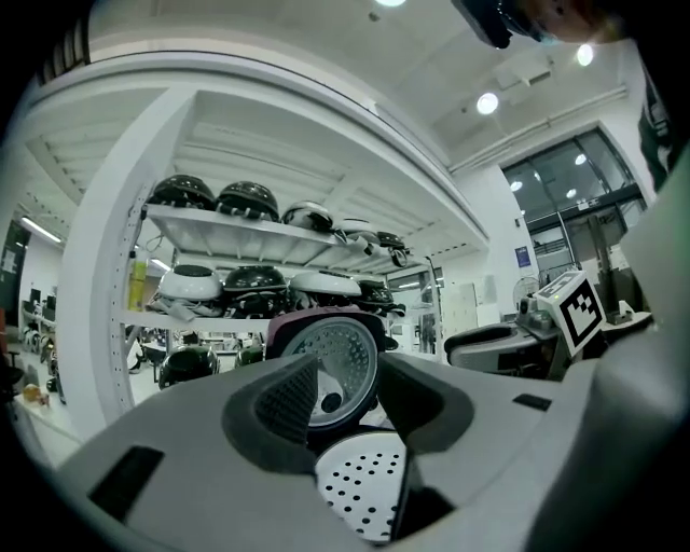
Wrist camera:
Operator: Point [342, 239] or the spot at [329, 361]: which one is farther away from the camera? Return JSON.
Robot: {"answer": "point [342, 239]"}
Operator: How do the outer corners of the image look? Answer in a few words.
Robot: Dark, with a fisheye vignette
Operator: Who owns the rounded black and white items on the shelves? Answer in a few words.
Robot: Can't tell from the photo
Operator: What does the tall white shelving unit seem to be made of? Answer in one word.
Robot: Metal
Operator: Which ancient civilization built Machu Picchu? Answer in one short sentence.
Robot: The Inca built Machu Picchu.
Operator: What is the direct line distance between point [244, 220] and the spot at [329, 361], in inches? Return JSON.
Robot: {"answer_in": 25}
